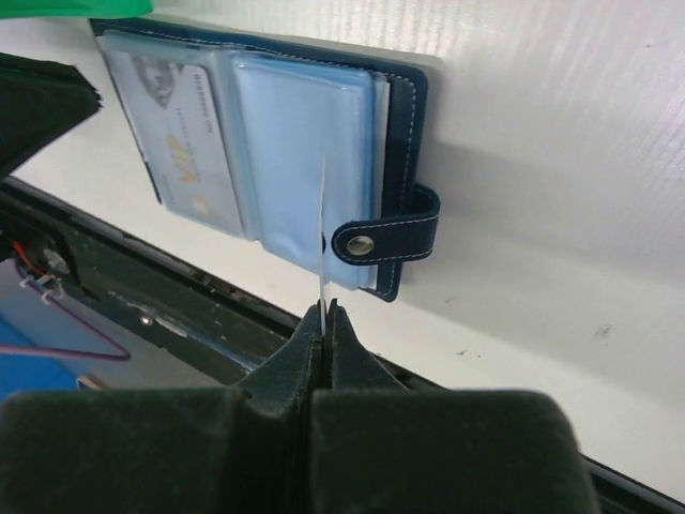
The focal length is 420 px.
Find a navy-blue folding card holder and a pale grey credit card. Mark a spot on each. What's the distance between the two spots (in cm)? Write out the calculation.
Navy-blue folding card holder: at (400, 236), depth ≈ 15.1 cm
Pale grey credit card: at (167, 99), depth ≈ 18.2 cm
Offset in the image plane ≈ 11.5 cm
Depth offset = 18.2 - 15.1 = 3.1 cm
Total distance = √(offset in the image plane² + depth offset²) = √(11.5² + 3.1²) = 11.9 cm
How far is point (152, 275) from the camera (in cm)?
32.7
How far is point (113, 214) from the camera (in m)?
0.29
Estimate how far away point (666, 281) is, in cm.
13.9
